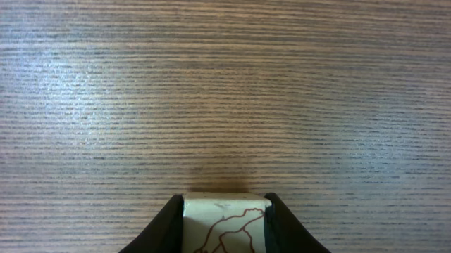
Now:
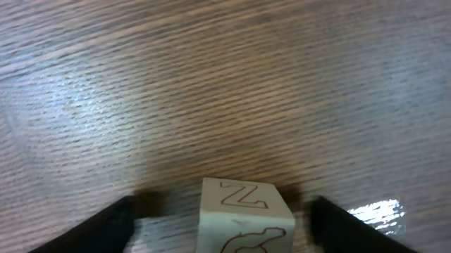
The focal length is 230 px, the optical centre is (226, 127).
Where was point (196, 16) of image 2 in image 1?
[134, 48]
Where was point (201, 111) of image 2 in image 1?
[118, 129]
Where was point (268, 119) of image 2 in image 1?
[177, 151]
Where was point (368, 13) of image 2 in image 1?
[283, 83]
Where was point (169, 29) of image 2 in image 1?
[108, 52]
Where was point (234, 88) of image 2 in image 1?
[152, 116]
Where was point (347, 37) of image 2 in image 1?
[261, 98]
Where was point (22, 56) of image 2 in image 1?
out of view
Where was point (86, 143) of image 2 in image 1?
[3, 131]
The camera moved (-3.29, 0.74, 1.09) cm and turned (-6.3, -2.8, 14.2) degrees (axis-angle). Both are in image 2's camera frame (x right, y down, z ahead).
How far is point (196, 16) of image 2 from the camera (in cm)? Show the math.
In image 1: (134, 48)
Lens distortion: small
With the camera's turn undone = (134, 48) rotated by (6.3, 2.8, -14.2) degrees = (124, 45)
Parallax in x = 124 - 196 = -72 px
Pixels from centre = 124 - 226 = -102 px
Depth = (focal length * move right - pixels from centre * move ahead) / parallax = (230 * (-3.29) - (-102) * 1.09) / (-72) = (-756.7 - (-111.18)) / (-72) = -645.52 / (-72) = 9.0 cm
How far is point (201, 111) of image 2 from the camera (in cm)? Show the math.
In image 1: (118, 129)
Lens distortion: small
With the camera's turn undone = (118, 129) rotated by (6.3, 2.8, -14.2) degrees = (132, 129)
Parallax in x = 132 - 201 = -69 px
Pixels from centre = 132 - 226 = -94 px
Depth = (focal length * move right - pixels from centre * move ahead) / parallax = (230 * (-3.29) - (-94) * 1.09) / (-69) = (-756.7 - (-102.46)) / (-69) = -654.24 / (-69) = 9.5 cm
